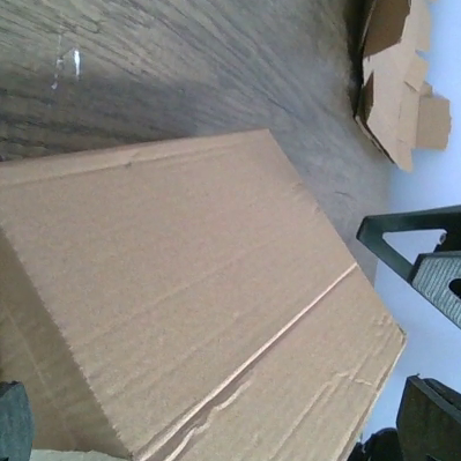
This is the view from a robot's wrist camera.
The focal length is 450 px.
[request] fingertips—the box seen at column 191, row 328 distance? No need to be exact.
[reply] About 5 centimeters.
